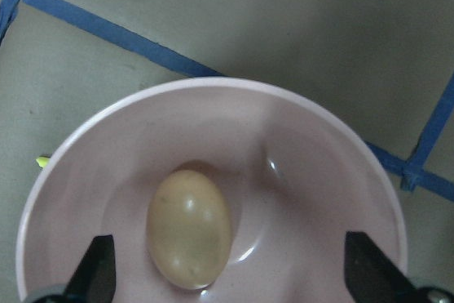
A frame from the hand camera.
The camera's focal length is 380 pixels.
The egg near (x=189, y=223) sits on which side of the fingers, left or right?
It's left for the egg near (x=189, y=223).

Depth of the egg near (x=189, y=223) from the viewer?
Close to 7.0 inches.

